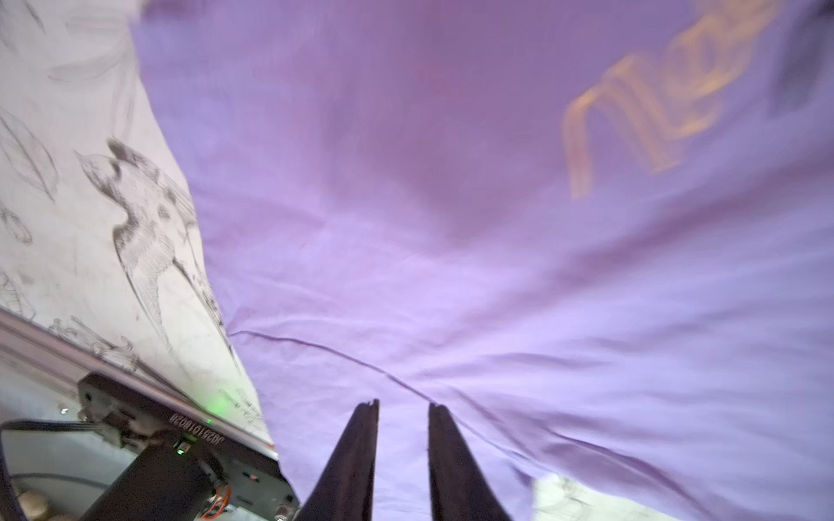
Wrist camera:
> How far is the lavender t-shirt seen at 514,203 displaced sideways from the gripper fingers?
I'd say 4.5 centimeters right.
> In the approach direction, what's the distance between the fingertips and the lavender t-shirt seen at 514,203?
5.4 centimeters ahead.
